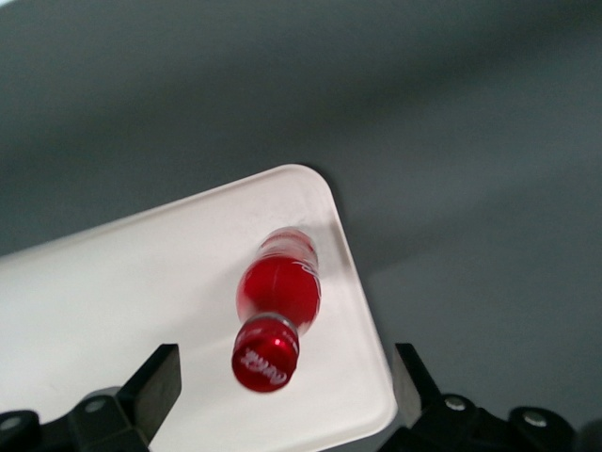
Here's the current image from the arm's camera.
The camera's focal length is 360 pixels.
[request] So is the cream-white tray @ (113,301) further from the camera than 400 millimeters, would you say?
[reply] nope
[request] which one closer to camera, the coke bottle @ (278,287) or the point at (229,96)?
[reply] the coke bottle @ (278,287)
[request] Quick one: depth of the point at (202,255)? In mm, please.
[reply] 318 millimeters
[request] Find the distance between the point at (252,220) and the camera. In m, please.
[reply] 0.314 meters
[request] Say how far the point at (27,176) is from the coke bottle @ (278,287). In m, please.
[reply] 0.258 meters
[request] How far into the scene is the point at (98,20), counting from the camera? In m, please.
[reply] 0.287 meters
